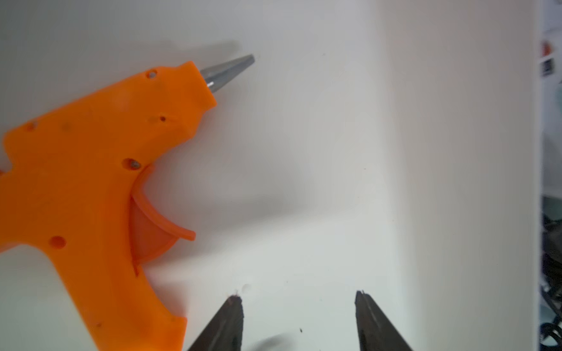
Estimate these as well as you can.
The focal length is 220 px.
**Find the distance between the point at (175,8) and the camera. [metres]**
I'd estimate 0.099m.

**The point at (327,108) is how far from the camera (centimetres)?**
Maybe 12.5cm.

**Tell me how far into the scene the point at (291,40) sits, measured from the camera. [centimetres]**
Close to 11.4cm.

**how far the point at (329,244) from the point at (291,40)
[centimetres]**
Roughly 11.5cm.

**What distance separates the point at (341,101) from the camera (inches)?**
I'd estimate 5.0in.

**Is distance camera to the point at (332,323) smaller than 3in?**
No

